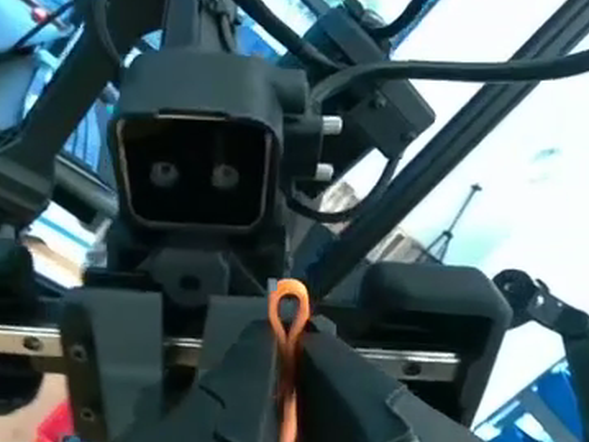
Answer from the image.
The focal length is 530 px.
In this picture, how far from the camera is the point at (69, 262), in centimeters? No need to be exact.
69 centimeters
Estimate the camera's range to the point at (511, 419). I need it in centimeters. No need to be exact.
317 centimeters
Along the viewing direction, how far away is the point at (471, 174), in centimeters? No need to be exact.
315 centimeters
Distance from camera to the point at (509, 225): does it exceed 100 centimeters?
yes
